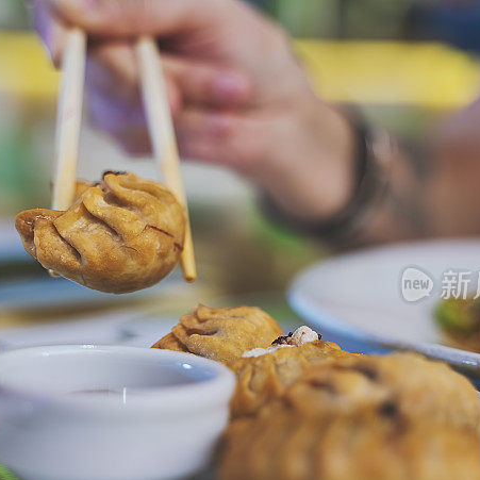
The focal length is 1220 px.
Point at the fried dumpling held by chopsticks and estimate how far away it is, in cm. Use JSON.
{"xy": [110, 233], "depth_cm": 40.3}
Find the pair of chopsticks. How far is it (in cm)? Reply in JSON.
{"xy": [154, 125], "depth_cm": 46.9}
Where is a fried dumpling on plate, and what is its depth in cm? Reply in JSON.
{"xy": [349, 462], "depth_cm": 31.8}
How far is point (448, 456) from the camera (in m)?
0.324
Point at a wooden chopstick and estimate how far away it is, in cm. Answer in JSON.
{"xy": [163, 137], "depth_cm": 46.3}
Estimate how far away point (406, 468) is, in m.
0.318
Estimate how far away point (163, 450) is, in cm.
34.1
